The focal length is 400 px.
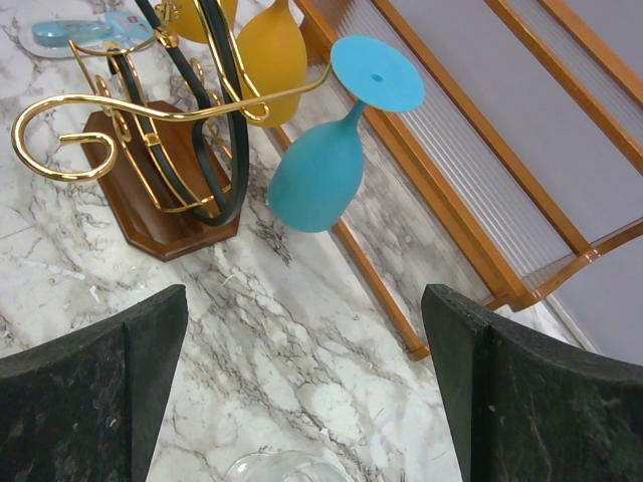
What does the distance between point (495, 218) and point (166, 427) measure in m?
0.391

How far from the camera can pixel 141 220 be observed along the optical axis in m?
0.430

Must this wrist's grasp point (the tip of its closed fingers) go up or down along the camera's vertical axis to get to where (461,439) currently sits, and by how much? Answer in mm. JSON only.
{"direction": "down", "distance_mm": 38}

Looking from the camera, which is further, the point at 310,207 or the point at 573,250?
the point at 573,250

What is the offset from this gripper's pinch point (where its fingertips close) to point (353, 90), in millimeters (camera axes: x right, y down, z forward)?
(26, -118, 110)

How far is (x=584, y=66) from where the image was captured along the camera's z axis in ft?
1.174

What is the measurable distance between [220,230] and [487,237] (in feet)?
0.953

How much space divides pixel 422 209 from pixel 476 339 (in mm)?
517

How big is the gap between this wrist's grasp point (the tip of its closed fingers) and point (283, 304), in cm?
31.6

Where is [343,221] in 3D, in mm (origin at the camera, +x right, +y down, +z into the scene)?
(25, -28, 512)

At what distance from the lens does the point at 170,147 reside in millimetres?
484

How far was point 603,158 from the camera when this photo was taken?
43.0 centimetres

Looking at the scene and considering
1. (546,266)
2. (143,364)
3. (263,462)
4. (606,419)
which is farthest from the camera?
(546,266)

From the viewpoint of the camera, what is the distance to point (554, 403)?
6.8 cm

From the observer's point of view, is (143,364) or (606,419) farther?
(143,364)

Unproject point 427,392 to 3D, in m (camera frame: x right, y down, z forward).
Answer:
(0.123, 0.177, 0.467)

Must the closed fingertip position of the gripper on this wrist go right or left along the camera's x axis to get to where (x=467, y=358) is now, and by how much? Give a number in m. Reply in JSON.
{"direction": "right", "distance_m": 0.046}

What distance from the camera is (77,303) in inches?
15.21

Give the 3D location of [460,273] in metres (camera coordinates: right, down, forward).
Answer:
(0.197, 0.044, 0.566)

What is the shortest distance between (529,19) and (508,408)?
410mm

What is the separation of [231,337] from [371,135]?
39.0 cm

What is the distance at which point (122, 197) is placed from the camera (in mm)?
435

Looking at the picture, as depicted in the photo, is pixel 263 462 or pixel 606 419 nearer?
pixel 606 419

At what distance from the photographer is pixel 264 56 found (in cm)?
35.9

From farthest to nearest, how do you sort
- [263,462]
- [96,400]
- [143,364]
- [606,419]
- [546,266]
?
[546,266]
[263,462]
[143,364]
[96,400]
[606,419]

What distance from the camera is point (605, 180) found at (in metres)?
0.438

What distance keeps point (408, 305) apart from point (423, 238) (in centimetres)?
11.2
